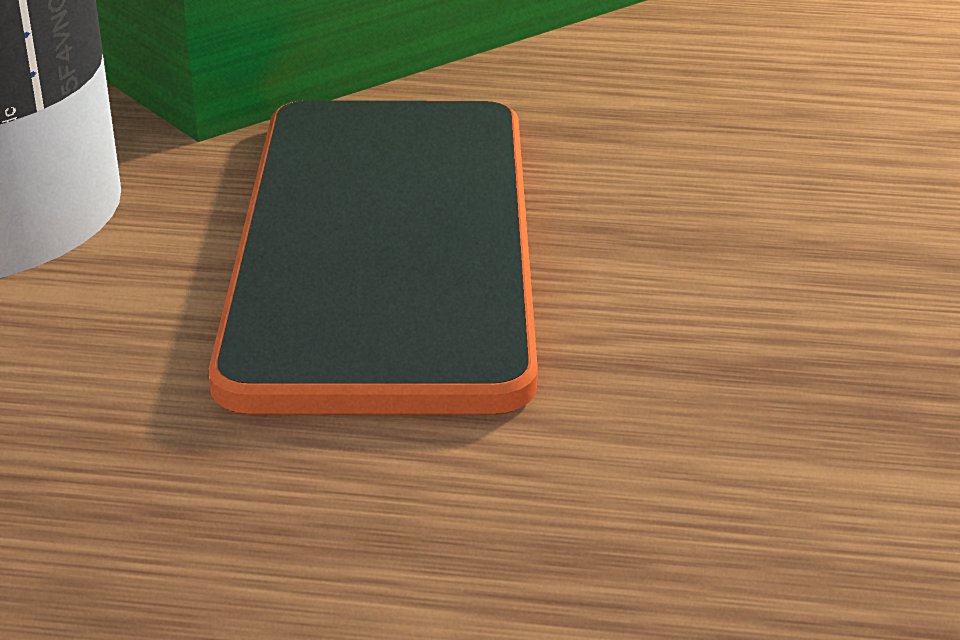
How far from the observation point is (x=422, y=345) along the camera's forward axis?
0.334 metres

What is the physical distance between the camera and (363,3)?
17.92 inches

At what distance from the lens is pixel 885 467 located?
1.021 ft

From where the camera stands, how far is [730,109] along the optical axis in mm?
460

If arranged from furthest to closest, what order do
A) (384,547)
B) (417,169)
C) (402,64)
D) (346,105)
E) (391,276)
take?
(402,64) → (346,105) → (417,169) → (391,276) → (384,547)

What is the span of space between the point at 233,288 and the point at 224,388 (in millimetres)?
39

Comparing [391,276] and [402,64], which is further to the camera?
[402,64]

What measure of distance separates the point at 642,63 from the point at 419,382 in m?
0.205

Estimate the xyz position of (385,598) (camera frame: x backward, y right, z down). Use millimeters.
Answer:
(-277, -17, 51)

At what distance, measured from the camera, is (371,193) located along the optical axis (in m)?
0.394

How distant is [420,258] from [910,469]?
0.126 meters

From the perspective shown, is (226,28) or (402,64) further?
(402,64)

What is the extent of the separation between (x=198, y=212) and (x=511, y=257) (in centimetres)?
9.1

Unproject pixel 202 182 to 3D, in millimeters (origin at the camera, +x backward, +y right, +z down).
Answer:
(-416, -77, -38)

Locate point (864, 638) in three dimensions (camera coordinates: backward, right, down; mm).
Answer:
(-270, 69, 57)

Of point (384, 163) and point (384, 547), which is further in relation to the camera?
point (384, 163)

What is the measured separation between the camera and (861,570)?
0.934ft

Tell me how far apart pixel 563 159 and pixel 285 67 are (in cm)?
8.8

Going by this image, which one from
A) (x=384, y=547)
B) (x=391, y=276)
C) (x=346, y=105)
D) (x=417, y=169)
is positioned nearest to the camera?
(x=384, y=547)

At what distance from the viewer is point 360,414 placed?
0.324 metres

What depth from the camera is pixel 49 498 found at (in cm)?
30.1

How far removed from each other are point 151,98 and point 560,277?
153mm

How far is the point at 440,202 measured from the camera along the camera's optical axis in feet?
1.280
